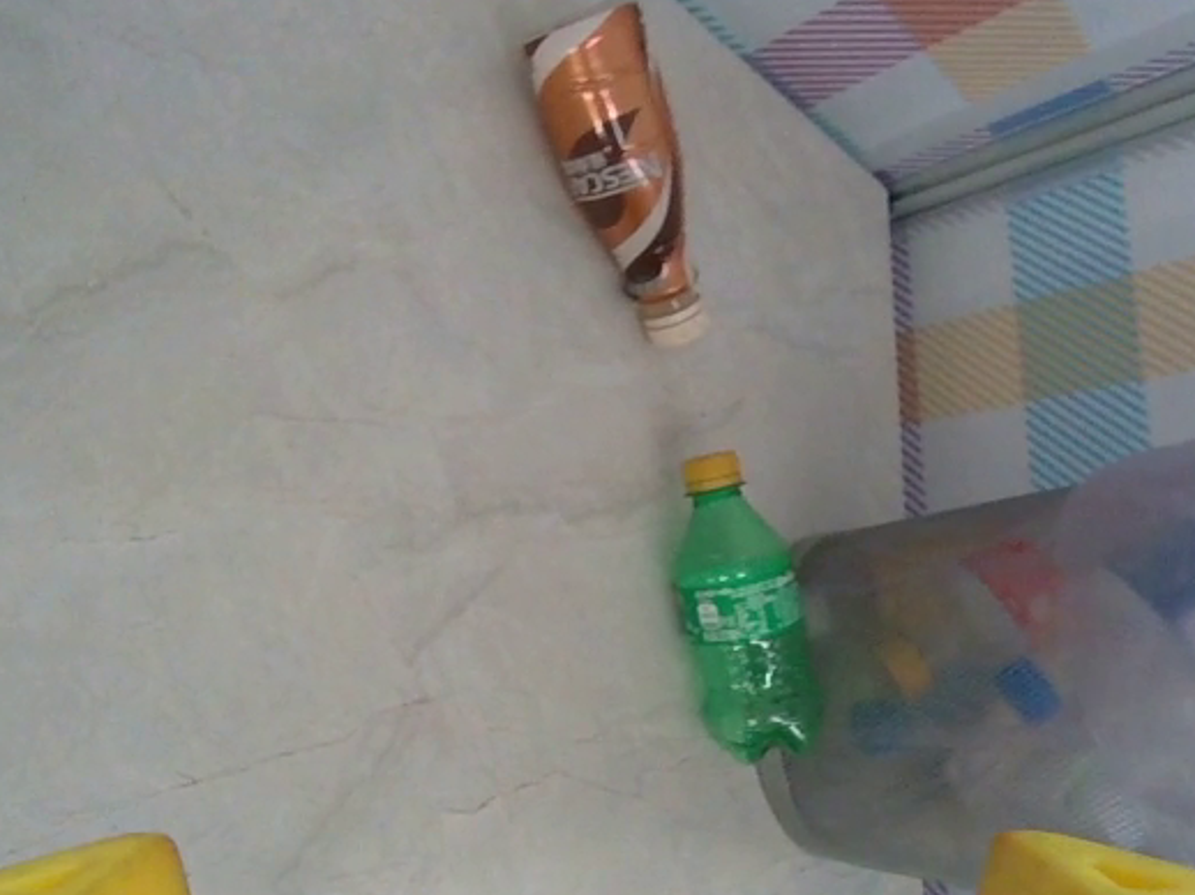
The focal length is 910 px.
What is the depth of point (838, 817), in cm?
50.2
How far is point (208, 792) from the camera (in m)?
0.295
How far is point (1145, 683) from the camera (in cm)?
38.8
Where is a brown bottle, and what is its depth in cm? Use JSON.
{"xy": [612, 146], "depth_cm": 42.0}
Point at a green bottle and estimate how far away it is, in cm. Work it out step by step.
Pixel: (743, 619)
Opposite edges: (708, 458), (771, 749)
Size in the image = √((771 - 708)² + (749 - 458)²) = 298 px
True size ≈ 15.4 cm
Depth = focal length · true size / size in the image = 910 · 15.4 / 298 = 47.0 cm
